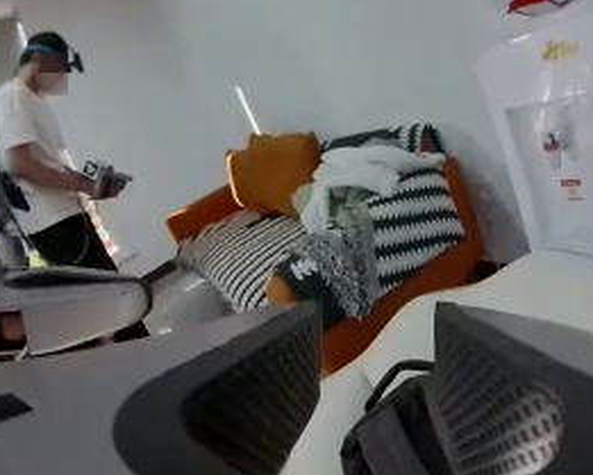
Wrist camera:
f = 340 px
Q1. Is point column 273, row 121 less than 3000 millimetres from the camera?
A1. Yes

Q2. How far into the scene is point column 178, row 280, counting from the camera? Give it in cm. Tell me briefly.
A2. The depth of point column 178, row 280 is 251.0 centimetres.

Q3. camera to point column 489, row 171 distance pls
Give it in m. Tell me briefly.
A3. The depth of point column 489, row 171 is 0.840 metres.

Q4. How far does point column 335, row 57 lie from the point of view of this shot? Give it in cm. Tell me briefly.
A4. The z-distance from the camera to point column 335, row 57 is 106.6 centimetres.

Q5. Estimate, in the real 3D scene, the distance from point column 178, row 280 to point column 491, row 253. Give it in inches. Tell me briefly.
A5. The straight-line distance between point column 178, row 280 and point column 491, row 253 is 82.3 inches.

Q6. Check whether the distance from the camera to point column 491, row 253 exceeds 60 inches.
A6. No

